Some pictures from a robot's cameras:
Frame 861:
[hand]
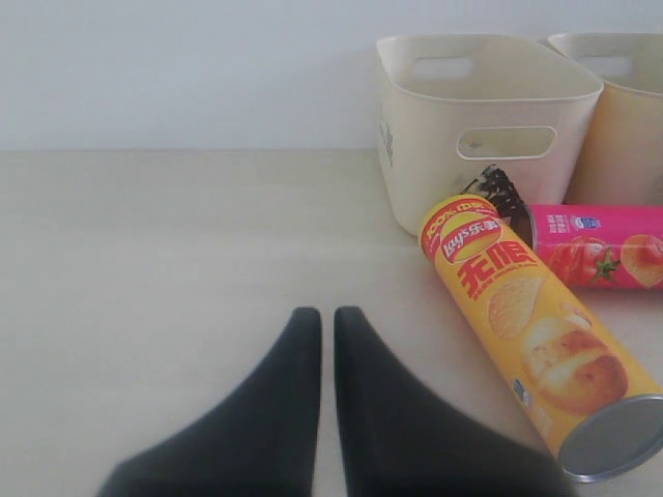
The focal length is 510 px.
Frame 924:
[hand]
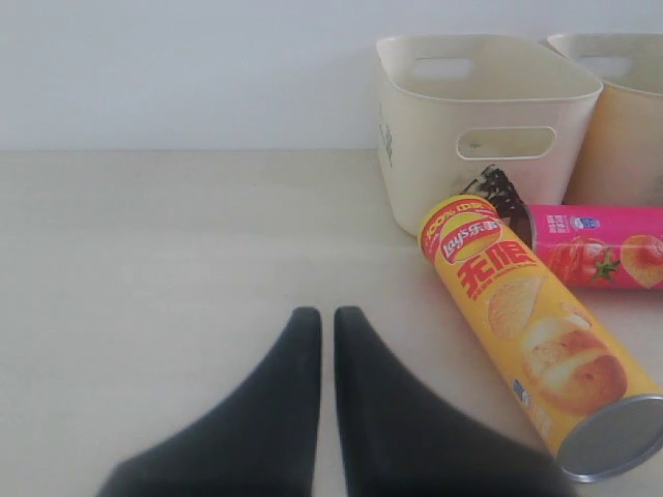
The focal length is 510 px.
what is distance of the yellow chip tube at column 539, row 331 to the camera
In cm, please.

Somewhere near 30.7 cm.

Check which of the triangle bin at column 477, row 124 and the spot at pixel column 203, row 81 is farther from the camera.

Looks like the spot at pixel column 203, row 81.

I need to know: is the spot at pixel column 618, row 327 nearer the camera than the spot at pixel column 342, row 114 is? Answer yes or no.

yes

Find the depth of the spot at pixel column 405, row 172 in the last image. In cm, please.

Looks like 47.8 cm.

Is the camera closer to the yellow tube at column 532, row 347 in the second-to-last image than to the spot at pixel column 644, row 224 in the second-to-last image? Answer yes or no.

yes

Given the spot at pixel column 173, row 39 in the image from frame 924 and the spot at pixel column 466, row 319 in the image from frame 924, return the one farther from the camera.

The spot at pixel column 173, row 39 in the image from frame 924.

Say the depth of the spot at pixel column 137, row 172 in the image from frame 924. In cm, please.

About 64.7 cm.

